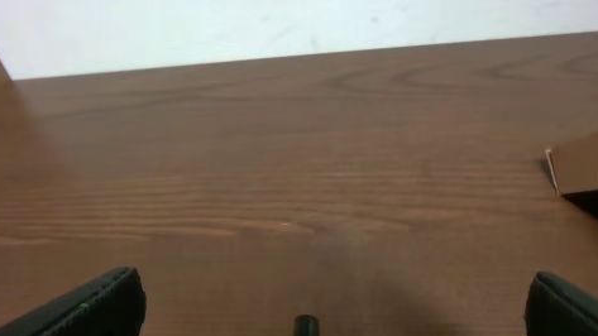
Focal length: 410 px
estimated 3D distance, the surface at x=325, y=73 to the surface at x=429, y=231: 30 centimeters
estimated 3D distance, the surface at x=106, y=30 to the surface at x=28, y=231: 34 centimeters
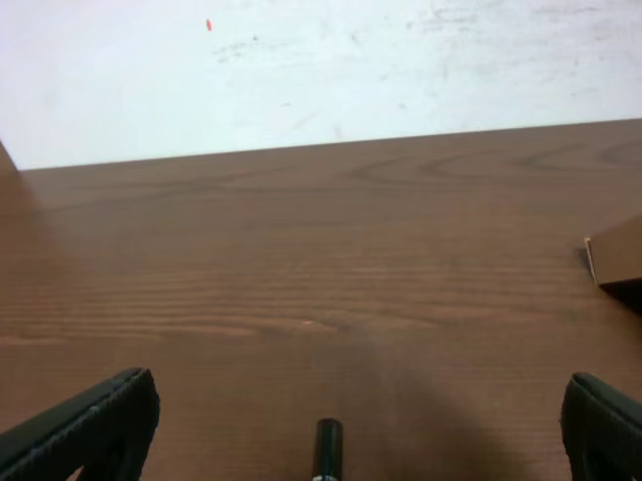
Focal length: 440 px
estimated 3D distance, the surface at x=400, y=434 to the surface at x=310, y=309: 13 centimeters
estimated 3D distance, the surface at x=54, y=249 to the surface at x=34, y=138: 26 centimeters
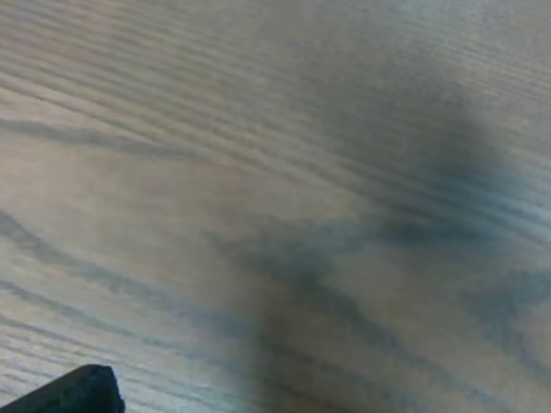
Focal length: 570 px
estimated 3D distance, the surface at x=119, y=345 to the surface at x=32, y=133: 11 centimeters
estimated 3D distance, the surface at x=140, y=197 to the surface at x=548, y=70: 22 centimeters
